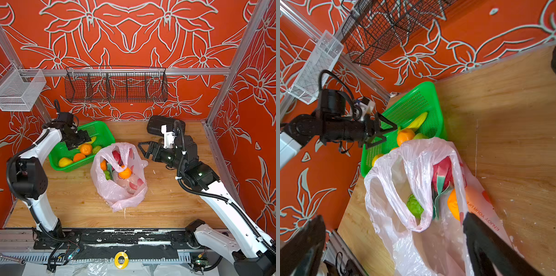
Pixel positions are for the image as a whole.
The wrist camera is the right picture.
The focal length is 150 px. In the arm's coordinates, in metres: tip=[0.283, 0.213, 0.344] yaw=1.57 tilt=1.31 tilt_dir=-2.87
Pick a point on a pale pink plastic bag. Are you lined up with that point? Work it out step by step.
Pale pink plastic bag: at (394, 186)
Where the gripper would land if lowered vertically: (530, 258)
Gap right in the picture ≈ -0.120 m
Gap up in the picture ≈ 0.098 m
Picture right, in the arm's axes = (cos(yaw), sin(yaw)) = (cos(1.57), sin(1.57)) = (0.001, 1.000)
Picture up, in the arm's axes = (-sin(yaw), cos(yaw)) = (-1.000, 0.001)
Move = gap right × picture right + gap up × picture up = -0.120 × (0.001, 1.000) + 0.098 × (-1.000, 0.001) = (-0.098, -0.120) m
Target = tip + move = (0.283, 0.213) + (-0.098, -0.120) = (0.185, 0.093) m
Distance to move = √((-0.098)² + (-0.120)²) = 0.155 m
Lined up (within 0.02 m)? 0.155 ≥ 0.02, so no
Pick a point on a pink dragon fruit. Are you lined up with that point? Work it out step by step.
Pink dragon fruit: at (441, 172)
Where the gripper would land if lowered vertically: (530, 258)
Gap right in the picture ≈ -0.088 m
Gap up in the picture ≈ 0.161 m
Picture right, in the arm's axes = (cos(yaw), sin(yaw)) = (cos(1.57), sin(1.57)) = (0.001, 1.000)
Picture up, in the arm's axes = (-sin(yaw), cos(yaw)) = (-1.000, 0.001)
Move = gap right × picture right + gap up × picture up = -0.088 × (0.001, 1.000) + 0.161 × (-1.000, 0.001) = (-0.161, -0.088) m
Target = tip + move = (0.283, 0.213) + (-0.161, -0.088) = (0.122, 0.125) m
Distance to move = √((-0.161)² + (-0.088)²) = 0.183 m
Lined up (within 0.02 m)? 0.183 ≥ 0.02, so no
